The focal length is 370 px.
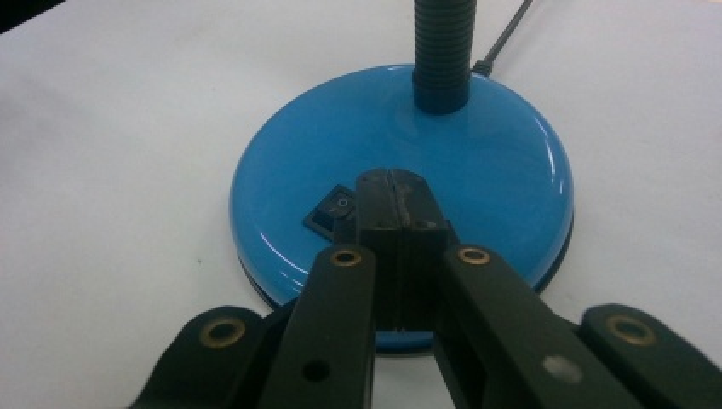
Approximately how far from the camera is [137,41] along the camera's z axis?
300mm

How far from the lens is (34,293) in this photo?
163 millimetres

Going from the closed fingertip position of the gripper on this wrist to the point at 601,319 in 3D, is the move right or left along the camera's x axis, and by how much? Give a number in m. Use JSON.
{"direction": "right", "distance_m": 0.029}

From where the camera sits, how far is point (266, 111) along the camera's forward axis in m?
0.22

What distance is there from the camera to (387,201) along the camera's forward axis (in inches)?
3.64

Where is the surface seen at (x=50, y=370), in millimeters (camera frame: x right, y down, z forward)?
(-119, 64, 141)

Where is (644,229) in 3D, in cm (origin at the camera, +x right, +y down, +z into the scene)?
(10.9, 1.0, 14.1)

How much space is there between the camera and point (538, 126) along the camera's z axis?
0.15 metres

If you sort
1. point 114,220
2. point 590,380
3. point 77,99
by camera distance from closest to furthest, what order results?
1. point 590,380
2. point 114,220
3. point 77,99

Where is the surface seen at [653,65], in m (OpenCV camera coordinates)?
(0.155, -0.074, 0.195)

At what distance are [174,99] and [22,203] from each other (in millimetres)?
100

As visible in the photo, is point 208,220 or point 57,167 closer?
point 208,220

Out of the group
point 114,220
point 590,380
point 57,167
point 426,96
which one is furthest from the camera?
point 57,167

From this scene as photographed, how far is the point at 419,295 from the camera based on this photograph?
0.269 ft

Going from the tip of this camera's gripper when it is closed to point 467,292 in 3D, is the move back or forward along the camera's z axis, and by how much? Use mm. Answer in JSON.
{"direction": "back", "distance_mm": 49}

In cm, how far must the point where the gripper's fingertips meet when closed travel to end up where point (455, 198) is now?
3.3

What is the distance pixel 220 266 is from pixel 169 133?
10.6 cm

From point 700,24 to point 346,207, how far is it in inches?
9.26

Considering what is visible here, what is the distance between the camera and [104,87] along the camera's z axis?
262mm

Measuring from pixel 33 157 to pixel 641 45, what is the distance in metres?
0.36

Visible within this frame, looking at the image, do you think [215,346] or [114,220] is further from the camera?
[114,220]

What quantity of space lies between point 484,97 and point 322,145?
0.241 feet

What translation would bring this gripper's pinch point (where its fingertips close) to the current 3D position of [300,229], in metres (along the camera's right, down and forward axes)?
(-0.030, 0.002, 0.021)

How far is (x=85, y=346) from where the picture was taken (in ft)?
0.47

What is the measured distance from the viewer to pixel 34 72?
0.29 m

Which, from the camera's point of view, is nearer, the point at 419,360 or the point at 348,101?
the point at 419,360

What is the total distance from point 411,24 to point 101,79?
9.00 inches
